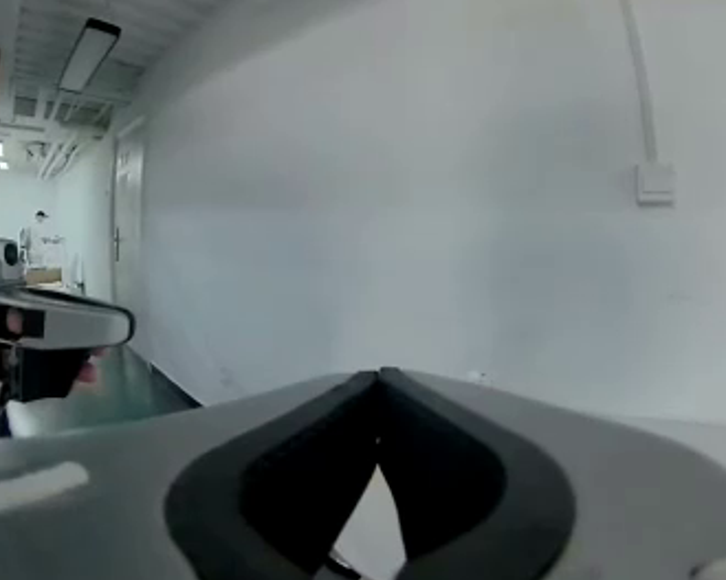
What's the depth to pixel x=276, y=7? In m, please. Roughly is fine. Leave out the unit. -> 1.13
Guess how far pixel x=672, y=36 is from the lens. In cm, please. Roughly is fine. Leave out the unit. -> 44
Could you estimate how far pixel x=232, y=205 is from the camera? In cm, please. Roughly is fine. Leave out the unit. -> 148
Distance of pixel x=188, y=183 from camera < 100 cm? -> no
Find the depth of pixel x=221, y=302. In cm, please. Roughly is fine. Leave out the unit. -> 166
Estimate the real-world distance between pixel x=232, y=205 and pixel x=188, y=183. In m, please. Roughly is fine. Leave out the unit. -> 0.51
